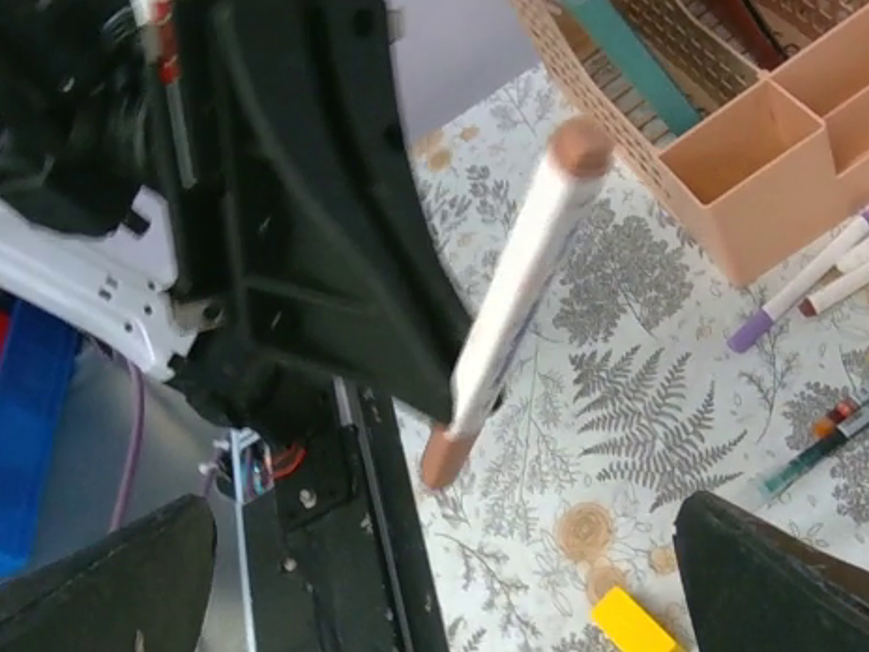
1. Would nudging the camera leftward bring the yellow block near (620,617) closer to the middle of the view?
1: yes 2: no
2
2. Suppose the yellow block near (620,617) gets flicked horizontally so it crosses the whole picture before leaving. Does it go right or left?
1: right 2: left
2
